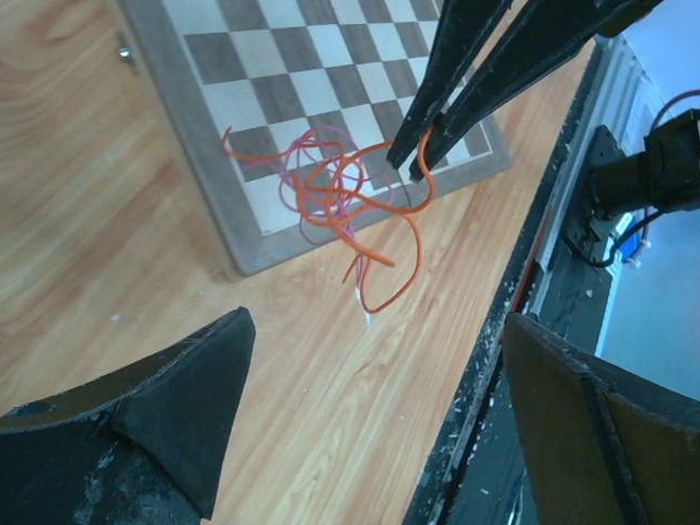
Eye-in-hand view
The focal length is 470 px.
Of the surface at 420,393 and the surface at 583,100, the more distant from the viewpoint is the surface at 583,100.
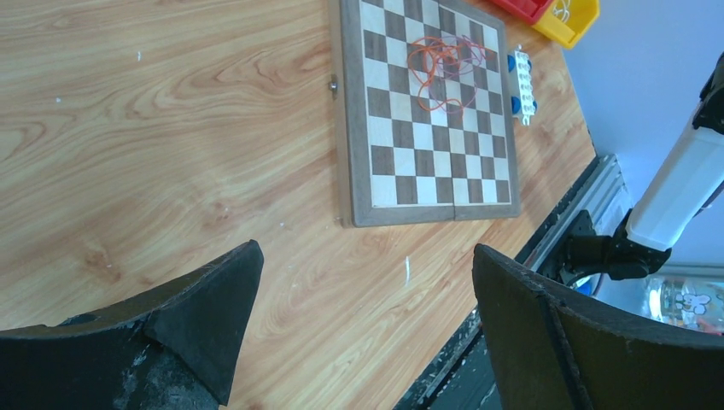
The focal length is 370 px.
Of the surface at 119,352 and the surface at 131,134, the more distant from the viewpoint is the surface at 131,134.
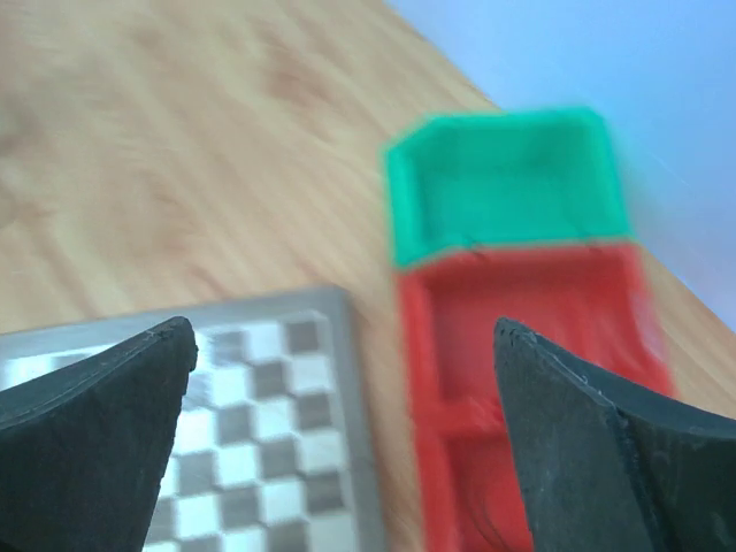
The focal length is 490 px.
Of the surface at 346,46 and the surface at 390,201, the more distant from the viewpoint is the surface at 346,46.
